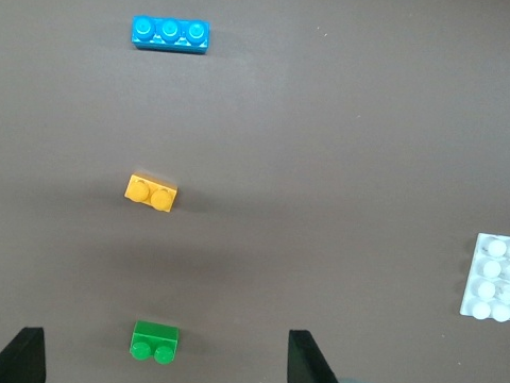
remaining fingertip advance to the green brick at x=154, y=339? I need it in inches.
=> 15.3 inches.
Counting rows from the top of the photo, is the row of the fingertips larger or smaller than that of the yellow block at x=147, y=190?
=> Larger.
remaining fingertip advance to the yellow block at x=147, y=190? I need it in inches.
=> 14.4 inches.
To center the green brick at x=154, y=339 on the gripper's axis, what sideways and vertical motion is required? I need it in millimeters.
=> 46 millimeters to the left; 190 millimeters down.
